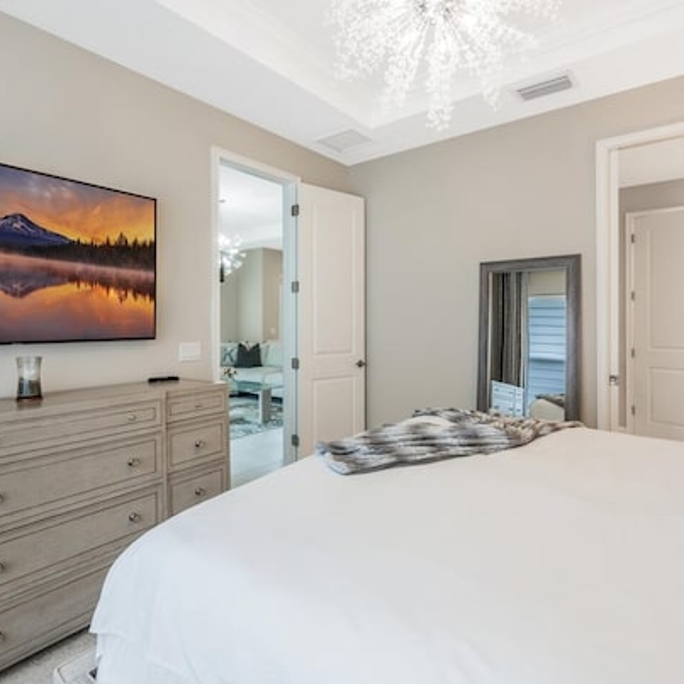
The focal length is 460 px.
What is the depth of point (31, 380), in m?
2.014
